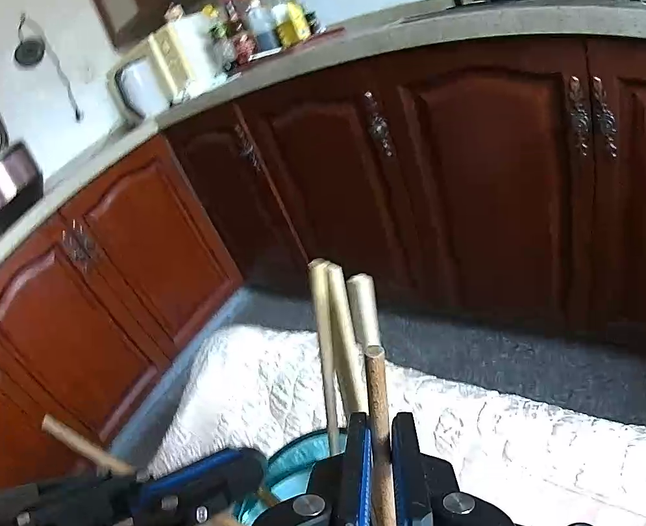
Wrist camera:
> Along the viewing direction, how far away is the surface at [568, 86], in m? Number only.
0.519
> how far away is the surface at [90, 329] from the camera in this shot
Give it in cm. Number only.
106.3
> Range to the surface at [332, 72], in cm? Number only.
76.0
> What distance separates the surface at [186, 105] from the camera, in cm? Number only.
104.0
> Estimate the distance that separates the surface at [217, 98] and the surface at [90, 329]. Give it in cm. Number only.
74.9
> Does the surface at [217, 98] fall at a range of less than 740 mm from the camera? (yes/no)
no
